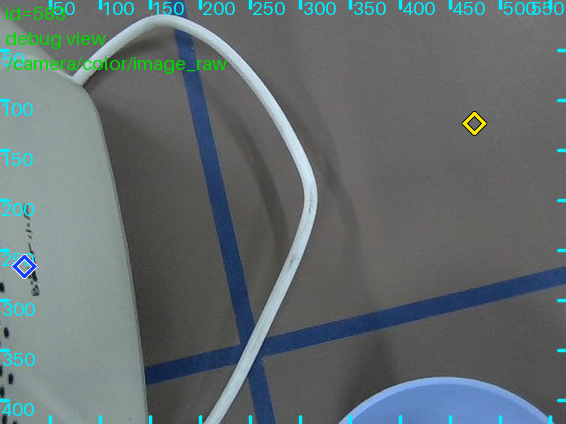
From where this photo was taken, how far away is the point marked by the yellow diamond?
11.9 inches
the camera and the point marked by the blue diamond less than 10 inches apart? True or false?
true
